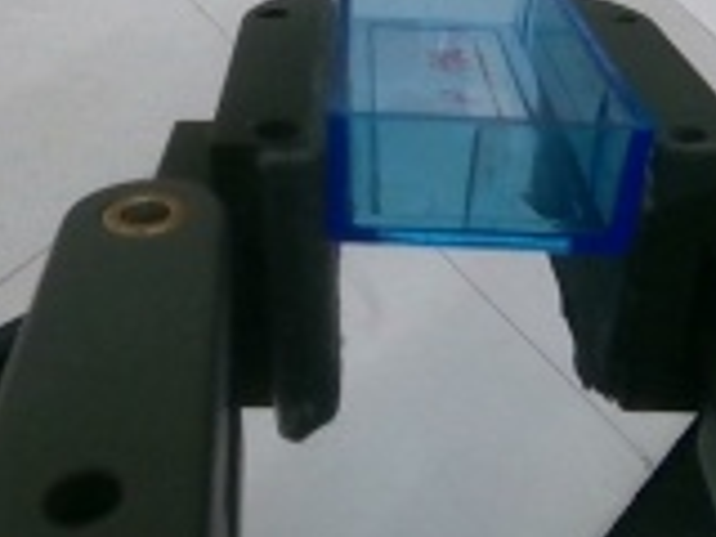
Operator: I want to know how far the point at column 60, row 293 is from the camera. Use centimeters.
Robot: around 7.1 cm
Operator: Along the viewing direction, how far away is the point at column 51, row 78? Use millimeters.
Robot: around 191 mm
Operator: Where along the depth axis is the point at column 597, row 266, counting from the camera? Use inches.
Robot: around 3.8 in
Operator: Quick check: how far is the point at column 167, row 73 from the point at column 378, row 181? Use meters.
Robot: around 0.122 m
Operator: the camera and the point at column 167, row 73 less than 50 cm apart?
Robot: yes
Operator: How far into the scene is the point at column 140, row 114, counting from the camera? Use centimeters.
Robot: around 19.3 cm
